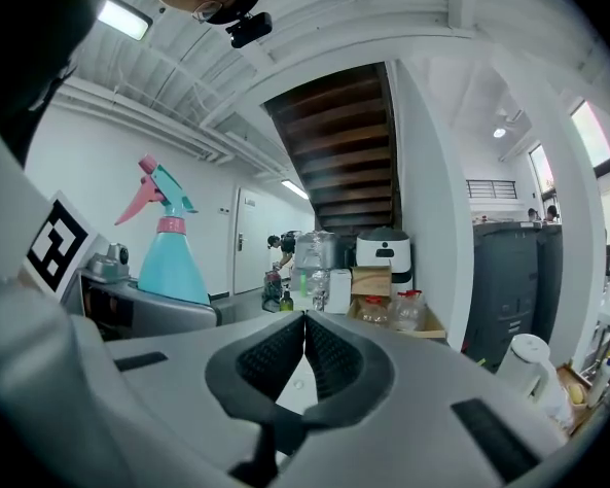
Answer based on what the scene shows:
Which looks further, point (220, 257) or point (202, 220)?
point (220, 257)

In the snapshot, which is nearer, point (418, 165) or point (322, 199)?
point (418, 165)

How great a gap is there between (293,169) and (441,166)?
2.693 metres

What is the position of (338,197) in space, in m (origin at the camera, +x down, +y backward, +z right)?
(-0.701, -2.221, 0.508)

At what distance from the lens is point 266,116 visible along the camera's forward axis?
1415 mm

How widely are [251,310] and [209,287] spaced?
77.6 cm

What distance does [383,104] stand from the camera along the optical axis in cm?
108.2

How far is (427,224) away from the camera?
98.0 cm

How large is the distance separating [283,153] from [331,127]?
1118 mm

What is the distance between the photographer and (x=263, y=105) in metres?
1.314

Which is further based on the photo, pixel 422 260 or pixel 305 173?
pixel 305 173

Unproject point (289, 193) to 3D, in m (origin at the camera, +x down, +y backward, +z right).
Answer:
(-1.372, -4.029, -0.421)

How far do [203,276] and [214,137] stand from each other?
2.078 m

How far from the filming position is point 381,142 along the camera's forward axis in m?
1.457

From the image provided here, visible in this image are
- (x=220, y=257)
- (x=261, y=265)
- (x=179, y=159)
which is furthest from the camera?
(x=261, y=265)

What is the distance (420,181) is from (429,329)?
1.130 metres

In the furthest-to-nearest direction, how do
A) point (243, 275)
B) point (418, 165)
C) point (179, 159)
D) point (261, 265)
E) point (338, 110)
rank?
point (261, 265) → point (243, 275) → point (179, 159) → point (338, 110) → point (418, 165)

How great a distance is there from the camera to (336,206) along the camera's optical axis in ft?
8.113

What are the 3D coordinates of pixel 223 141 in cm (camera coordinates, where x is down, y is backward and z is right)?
(-138.2, -173.2, -112.1)

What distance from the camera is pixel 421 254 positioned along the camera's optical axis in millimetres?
1175

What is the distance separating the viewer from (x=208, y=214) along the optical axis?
222.3 cm

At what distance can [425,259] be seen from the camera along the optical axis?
1050 millimetres

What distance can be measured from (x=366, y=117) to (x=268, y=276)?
2712 millimetres
